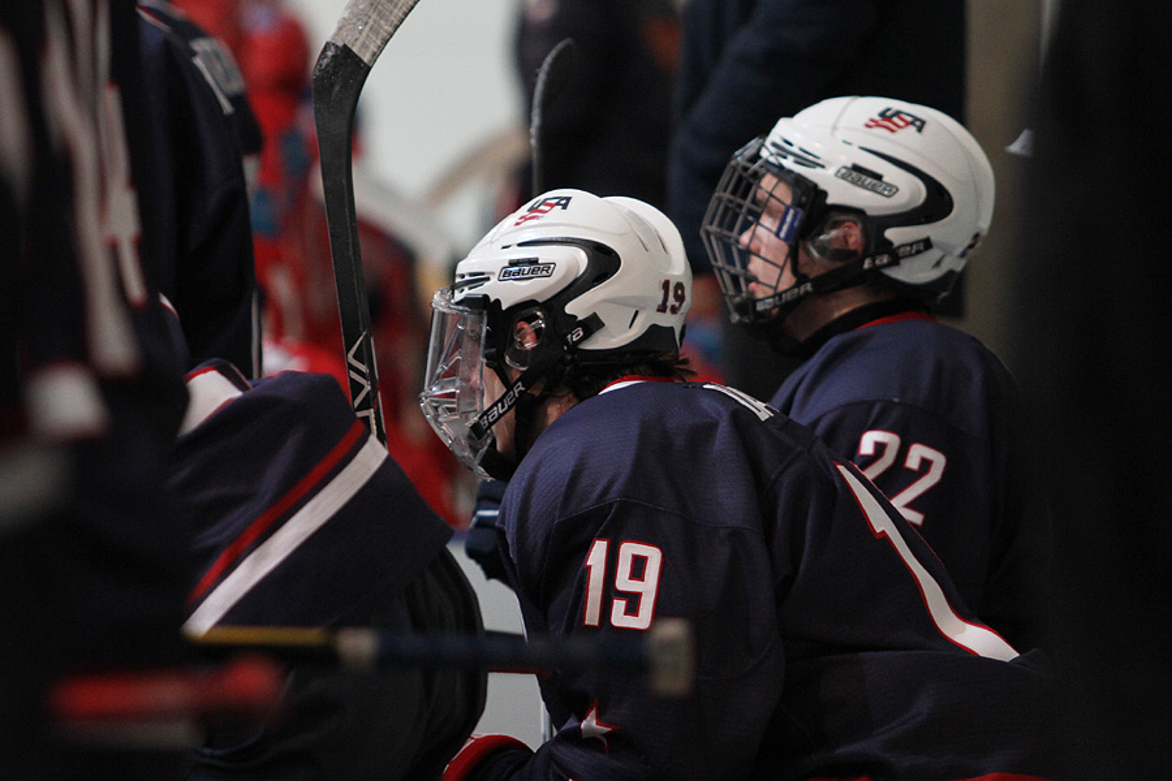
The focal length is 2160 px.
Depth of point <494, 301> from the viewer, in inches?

80.6 in

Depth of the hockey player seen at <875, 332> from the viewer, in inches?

91.4 in

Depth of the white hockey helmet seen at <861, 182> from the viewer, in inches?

94.1 in

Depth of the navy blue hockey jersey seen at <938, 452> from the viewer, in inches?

86.4 in

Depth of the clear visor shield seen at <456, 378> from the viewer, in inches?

82.8 in

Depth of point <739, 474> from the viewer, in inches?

71.9 in

